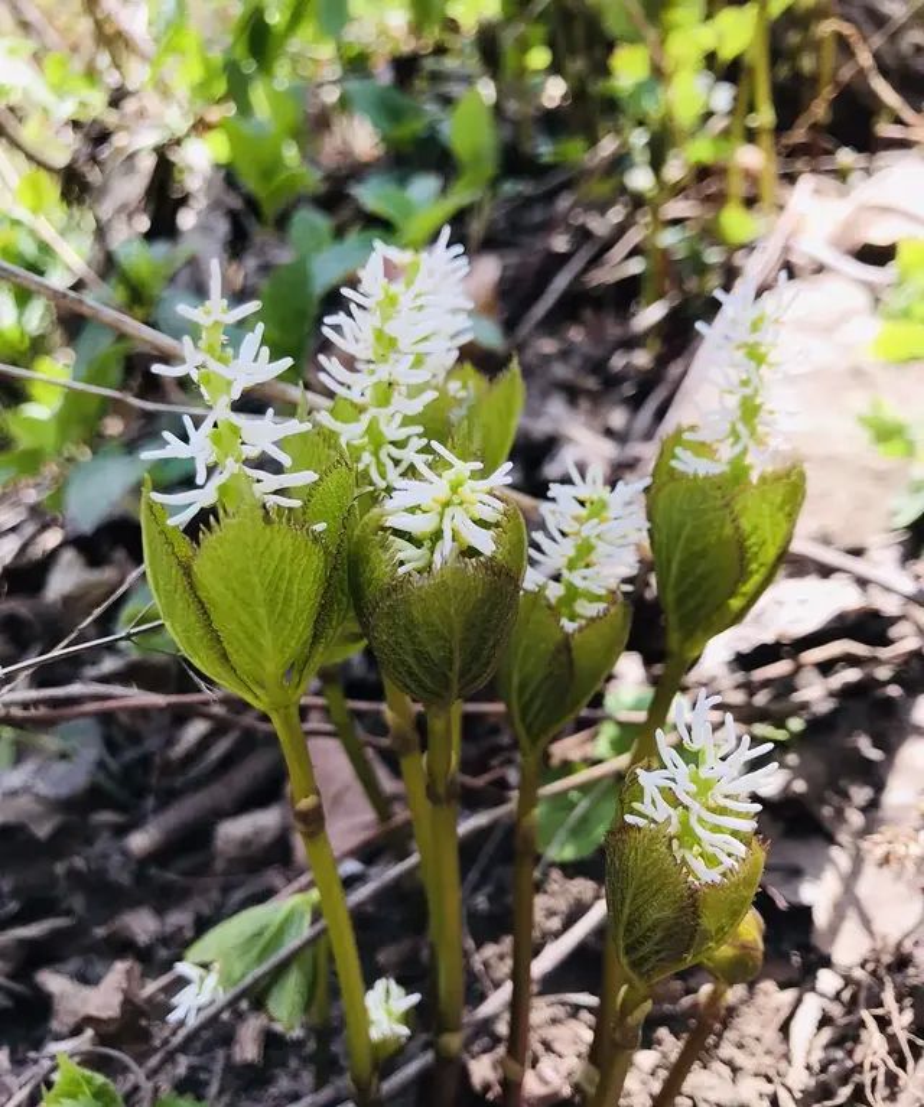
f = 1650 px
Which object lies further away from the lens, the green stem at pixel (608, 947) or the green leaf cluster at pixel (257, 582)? the green stem
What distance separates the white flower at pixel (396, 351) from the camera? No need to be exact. 0.19 metres
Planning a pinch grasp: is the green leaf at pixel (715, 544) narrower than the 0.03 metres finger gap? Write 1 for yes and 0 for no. 1
